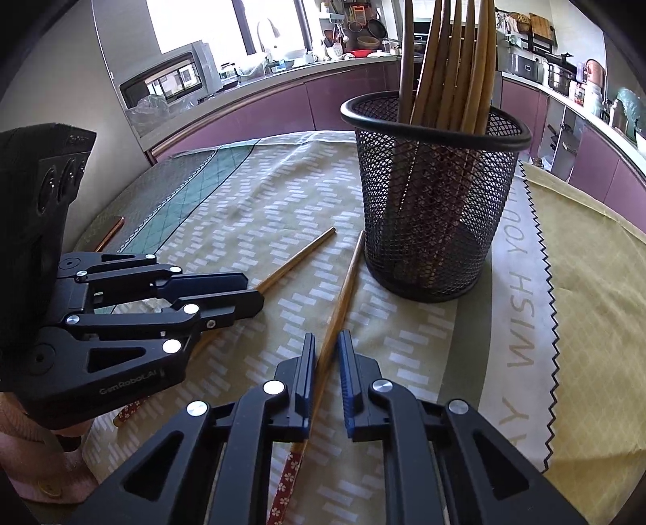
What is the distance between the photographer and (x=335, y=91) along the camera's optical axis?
3.378ft

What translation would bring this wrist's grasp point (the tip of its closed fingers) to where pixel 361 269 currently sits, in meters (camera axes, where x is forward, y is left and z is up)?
(0.028, -0.022, 0.043)

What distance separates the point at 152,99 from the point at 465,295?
2.511ft

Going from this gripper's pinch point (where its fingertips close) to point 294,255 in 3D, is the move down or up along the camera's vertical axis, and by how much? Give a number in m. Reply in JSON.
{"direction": "up", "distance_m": 0.054}

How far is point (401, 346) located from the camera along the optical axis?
12.1 cm

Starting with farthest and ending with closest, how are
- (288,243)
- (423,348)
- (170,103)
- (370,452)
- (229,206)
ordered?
(170,103)
(229,206)
(288,243)
(423,348)
(370,452)

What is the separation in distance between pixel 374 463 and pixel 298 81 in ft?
3.823

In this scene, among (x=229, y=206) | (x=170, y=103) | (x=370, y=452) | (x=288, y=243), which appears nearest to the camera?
(x=370, y=452)

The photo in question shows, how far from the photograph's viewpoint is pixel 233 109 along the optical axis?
622 millimetres

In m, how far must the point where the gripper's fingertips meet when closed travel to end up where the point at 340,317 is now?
0.018

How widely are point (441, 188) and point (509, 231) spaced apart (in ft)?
0.410

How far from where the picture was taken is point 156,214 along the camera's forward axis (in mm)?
276

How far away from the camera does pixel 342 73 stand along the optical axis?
1.015m

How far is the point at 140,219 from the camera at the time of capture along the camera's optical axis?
28.1cm

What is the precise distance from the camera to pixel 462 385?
100mm

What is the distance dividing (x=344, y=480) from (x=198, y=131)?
0.799 meters

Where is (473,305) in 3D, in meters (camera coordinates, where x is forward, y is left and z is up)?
(0.126, -0.088, -0.015)

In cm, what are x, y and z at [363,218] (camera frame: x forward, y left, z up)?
(18.7, -3.0, 4.7)

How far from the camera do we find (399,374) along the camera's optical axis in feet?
0.369

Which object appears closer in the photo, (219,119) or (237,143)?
(237,143)

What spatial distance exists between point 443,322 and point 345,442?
3.20 inches

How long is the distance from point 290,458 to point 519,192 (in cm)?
27.7

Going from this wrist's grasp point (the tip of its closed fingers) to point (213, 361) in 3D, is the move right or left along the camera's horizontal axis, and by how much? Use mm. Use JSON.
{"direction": "left", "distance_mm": 69}

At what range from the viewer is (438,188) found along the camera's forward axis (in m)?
0.082

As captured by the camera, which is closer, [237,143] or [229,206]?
[229,206]

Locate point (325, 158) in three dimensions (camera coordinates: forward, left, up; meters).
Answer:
(0.252, -0.001, 0.133)

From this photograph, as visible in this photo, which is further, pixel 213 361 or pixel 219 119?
pixel 219 119
